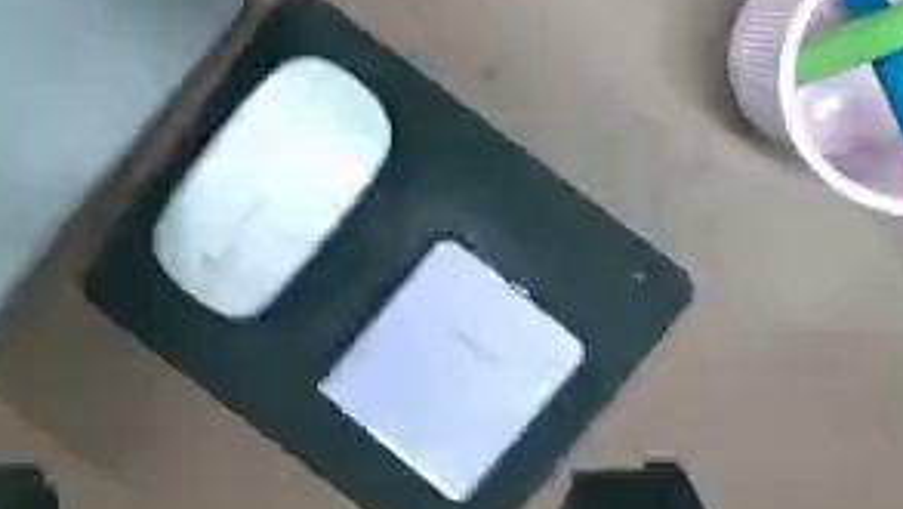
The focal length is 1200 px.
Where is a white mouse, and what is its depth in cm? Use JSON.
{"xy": [300, 149], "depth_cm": 46.8}
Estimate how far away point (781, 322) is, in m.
0.484
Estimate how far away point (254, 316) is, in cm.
50.2
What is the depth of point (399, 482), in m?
0.504
